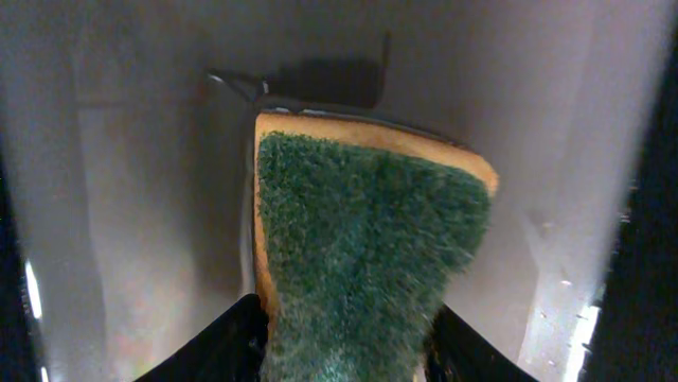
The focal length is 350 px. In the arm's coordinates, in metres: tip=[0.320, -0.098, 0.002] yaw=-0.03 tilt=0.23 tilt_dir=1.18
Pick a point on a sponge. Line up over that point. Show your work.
Sponge: pixel (360, 244)
Spot straight below the gripper: (337, 313)
Gap right in the picture ≈ 0.004 m
Gap up in the picture ≈ 0.025 m
Picture right, in the arm's axes = (cos(yaw), sin(yaw)) = (cos(-0.03), sin(-0.03)) = (1.000, -0.030)
Picture up, in the arm's axes = (-sin(yaw), cos(yaw)) = (0.030, 1.000)
Move = gap right × picture right + gap up × picture up = 0.004 × (1.000, -0.030) + 0.025 × (0.030, 1.000) = (0.005, 0.025) m
Target = tip + move = (0.320, -0.098) + (0.005, 0.025) = (0.325, -0.073) m
Distance to move = √(0.005² + 0.025²) = 0.025 m
Lined up before moving (within 0.02 m)? 0.025 ≥ 0.02, so no
